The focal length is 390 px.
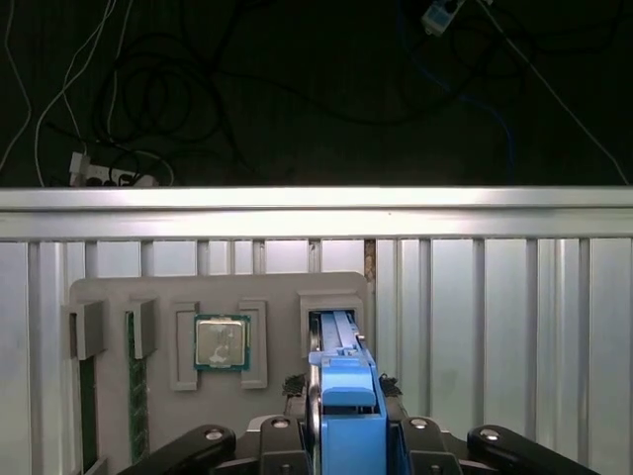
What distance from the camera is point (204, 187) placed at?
10.90 inches

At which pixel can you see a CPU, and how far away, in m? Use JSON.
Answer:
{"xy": [220, 342], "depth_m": 0.257}

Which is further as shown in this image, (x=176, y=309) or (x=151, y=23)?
(x=151, y=23)

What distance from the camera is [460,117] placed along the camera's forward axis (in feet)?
3.618

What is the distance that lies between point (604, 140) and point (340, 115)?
771 millimetres

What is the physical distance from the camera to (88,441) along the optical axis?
260 millimetres

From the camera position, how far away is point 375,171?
109.5 cm

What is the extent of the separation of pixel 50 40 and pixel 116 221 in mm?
1149

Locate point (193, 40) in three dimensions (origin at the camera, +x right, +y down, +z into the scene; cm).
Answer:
(-34.1, -56.0, 107.6)

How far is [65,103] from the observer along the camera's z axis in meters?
1.085

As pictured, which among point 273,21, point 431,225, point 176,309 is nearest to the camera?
point 176,309

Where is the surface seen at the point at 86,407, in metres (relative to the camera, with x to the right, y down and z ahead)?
(-0.153, 0.110, 0.258)

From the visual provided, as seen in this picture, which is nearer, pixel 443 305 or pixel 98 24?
pixel 443 305

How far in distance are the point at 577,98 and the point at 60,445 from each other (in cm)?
137.3

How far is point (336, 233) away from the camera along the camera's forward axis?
11.00 inches

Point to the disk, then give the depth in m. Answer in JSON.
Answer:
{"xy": [338, 341], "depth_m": 0.177}

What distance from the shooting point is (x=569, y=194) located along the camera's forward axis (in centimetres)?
28.2

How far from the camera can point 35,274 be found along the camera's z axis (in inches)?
10.79

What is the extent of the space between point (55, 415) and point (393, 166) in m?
0.974
